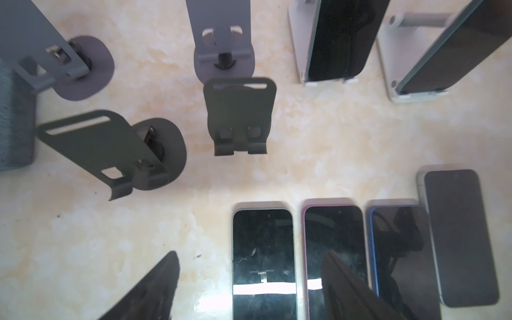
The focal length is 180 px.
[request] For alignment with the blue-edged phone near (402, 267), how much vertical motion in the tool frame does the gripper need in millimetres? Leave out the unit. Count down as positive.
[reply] 109
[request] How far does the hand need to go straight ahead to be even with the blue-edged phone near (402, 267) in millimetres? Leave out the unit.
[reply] 69
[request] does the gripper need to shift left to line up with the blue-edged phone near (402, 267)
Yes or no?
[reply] no
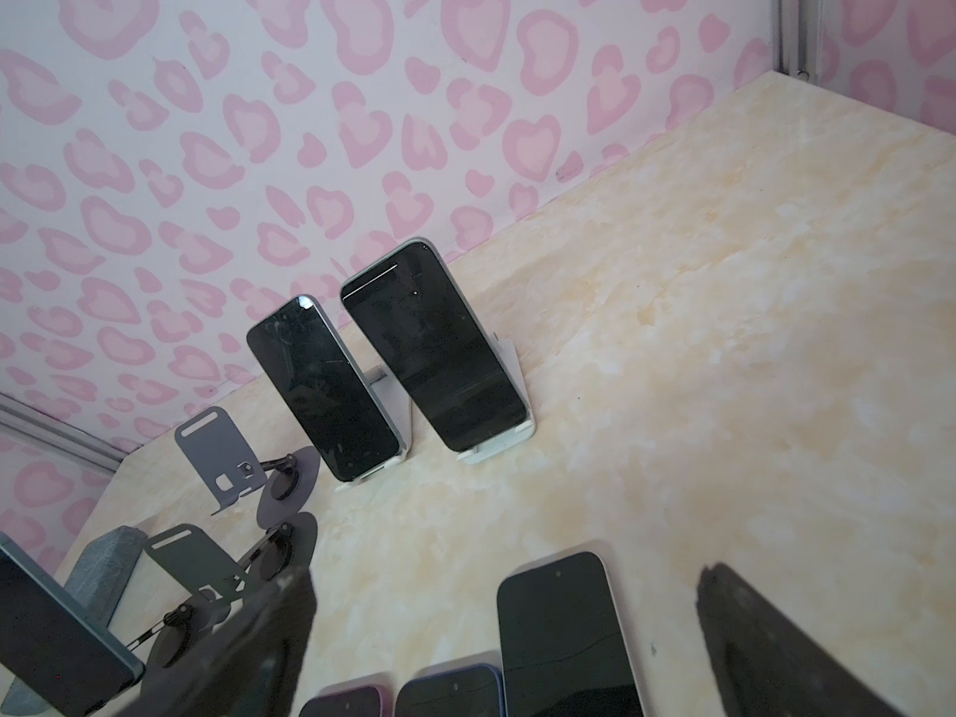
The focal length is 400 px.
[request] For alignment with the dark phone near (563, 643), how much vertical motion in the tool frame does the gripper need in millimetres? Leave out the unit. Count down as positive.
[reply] 134
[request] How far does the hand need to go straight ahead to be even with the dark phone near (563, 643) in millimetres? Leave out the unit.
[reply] 67
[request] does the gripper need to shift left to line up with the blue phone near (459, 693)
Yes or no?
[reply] yes
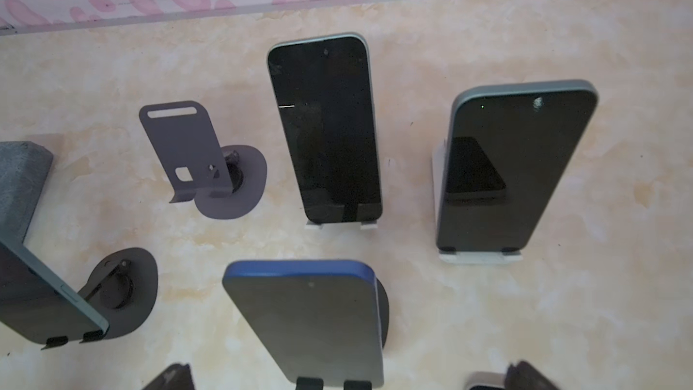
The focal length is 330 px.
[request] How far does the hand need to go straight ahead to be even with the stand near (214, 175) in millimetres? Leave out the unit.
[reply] 209
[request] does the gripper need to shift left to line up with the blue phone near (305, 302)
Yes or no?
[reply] yes
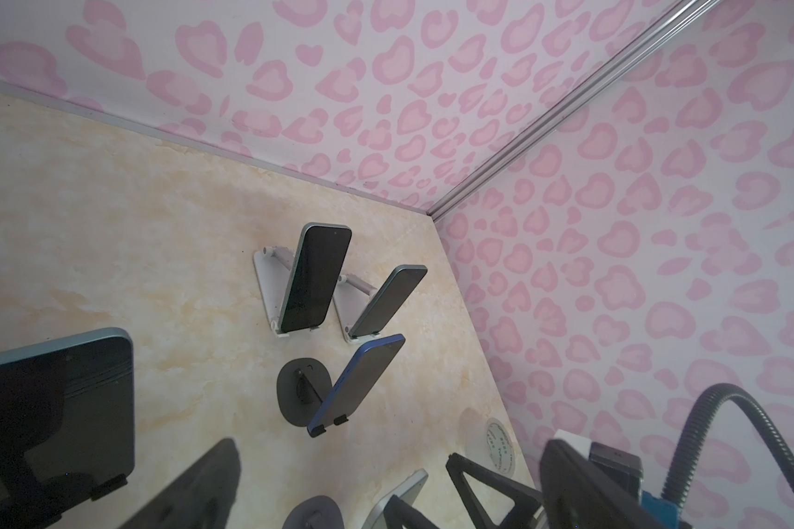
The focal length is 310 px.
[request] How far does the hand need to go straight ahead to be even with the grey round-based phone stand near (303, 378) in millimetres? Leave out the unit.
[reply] 252
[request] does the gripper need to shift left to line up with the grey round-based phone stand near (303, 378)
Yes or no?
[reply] yes
